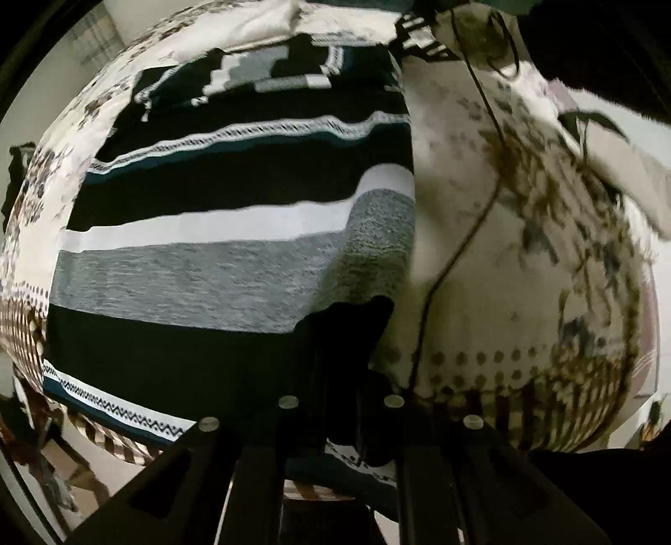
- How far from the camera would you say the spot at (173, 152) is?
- 22.5 centimeters.
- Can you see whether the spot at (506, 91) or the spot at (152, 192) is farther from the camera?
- The spot at (506, 91).
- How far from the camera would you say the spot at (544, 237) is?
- 21.8 centimeters.
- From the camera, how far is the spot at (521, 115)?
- 28.2 centimeters.
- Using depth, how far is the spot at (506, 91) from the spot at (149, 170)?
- 58.8 centimeters.
